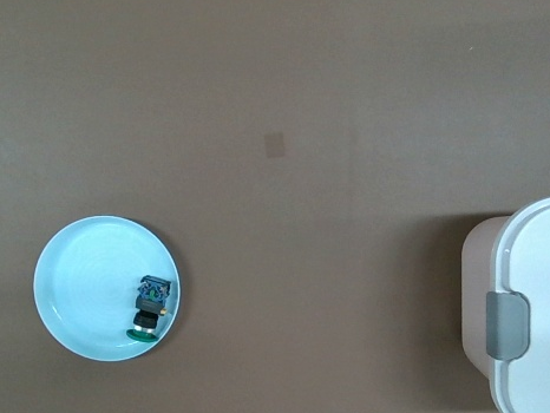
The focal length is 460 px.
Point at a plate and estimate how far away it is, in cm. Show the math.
Location: (92, 267)
Endpoints: (33, 288), (179, 288)
Span in the image = 179 - 33 = 146 px
Actual span ~ 18.4 cm
Depth = focal length * actual span / span in the image = 460 * 18.4 / 146 = 58.0 cm
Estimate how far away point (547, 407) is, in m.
0.44
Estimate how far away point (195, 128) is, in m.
0.56
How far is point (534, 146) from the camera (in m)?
0.56
